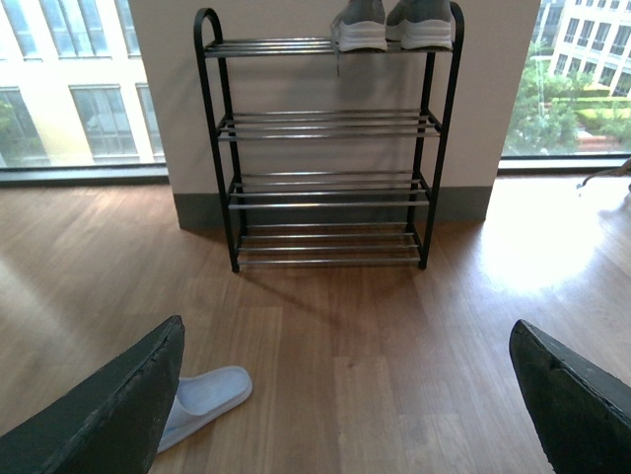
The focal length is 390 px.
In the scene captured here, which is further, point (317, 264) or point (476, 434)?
point (317, 264)

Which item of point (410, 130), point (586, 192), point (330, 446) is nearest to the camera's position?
point (330, 446)

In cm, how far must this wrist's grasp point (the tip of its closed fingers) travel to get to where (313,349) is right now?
70.1

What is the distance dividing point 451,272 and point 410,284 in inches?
4.69

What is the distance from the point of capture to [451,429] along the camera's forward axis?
63.6 centimetres

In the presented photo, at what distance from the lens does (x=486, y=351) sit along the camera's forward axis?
764mm

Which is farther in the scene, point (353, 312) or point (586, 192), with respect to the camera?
point (586, 192)

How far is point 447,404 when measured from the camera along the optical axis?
2.204ft

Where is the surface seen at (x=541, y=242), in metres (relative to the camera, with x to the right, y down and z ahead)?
(0.621, 0.002, 1.072)

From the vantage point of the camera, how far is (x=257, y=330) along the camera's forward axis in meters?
0.819

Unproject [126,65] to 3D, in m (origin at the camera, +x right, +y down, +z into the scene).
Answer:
(-0.628, -0.584, 1.293)

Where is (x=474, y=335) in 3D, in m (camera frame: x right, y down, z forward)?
(0.324, 0.191, 0.797)

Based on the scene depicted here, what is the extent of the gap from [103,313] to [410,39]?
0.832 metres

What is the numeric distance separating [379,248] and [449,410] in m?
0.457

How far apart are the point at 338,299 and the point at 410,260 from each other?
0.236 meters

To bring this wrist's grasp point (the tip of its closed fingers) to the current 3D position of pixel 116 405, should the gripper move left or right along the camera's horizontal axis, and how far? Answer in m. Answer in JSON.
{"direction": "left", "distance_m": 0.043}

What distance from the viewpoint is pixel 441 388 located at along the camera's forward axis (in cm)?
69.7

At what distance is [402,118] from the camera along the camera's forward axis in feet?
3.179

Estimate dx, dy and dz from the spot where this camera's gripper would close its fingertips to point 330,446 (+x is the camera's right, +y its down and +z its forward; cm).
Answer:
(1.6, 30.1, 51.6)

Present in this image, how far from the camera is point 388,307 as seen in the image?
2.857ft

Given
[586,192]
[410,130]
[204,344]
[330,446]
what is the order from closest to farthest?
1. [330,446]
2. [204,344]
3. [410,130]
4. [586,192]

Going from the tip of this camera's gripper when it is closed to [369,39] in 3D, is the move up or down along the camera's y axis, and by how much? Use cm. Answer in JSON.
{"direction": "up", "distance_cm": 36.7}

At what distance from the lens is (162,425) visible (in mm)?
87

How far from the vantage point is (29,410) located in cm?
66.7

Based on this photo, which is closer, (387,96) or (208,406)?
(208,406)

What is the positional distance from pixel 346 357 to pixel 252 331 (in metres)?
0.203
